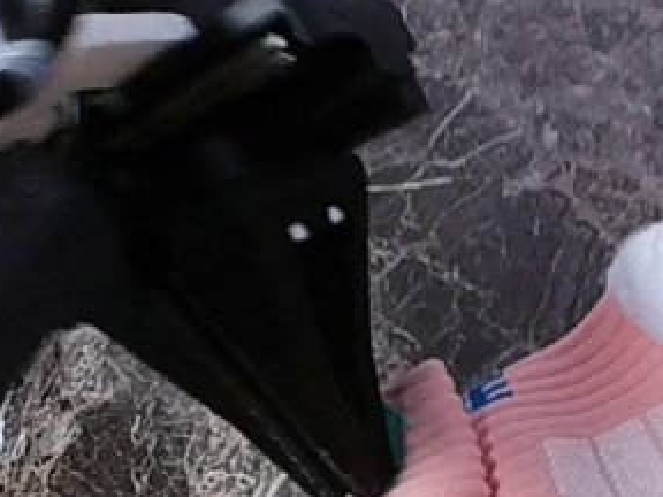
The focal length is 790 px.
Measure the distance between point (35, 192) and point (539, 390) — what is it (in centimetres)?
13.6

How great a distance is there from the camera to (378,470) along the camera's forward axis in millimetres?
172

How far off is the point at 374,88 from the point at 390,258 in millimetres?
126

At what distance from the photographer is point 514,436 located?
18.0cm

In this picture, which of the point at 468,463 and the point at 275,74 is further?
the point at 468,463

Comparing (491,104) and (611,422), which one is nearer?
(611,422)

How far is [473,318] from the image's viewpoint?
0.237 meters

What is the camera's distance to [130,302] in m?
0.151

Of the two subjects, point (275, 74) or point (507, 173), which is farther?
point (507, 173)

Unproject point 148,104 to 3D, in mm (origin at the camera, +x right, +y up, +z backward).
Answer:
(-33, 26, -140)

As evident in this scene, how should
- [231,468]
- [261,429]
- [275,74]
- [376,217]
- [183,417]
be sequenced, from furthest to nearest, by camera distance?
[376,217]
[183,417]
[231,468]
[261,429]
[275,74]

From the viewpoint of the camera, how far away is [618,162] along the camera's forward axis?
25.3 centimetres

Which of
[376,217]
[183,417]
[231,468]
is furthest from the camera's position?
[376,217]

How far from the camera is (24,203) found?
3.68 inches

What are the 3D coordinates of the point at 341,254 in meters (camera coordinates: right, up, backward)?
(0.002, -0.001, -0.186)

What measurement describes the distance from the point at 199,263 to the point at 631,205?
150 mm

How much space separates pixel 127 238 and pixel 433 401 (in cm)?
8.7

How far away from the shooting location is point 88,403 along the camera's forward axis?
0.309m

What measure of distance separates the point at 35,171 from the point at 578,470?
133mm

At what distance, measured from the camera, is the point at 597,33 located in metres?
0.317

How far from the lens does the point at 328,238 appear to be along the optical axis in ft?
0.609

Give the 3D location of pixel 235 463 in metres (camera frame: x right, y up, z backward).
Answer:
(-0.030, -0.068, -0.241)

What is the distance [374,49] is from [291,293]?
4.9 centimetres
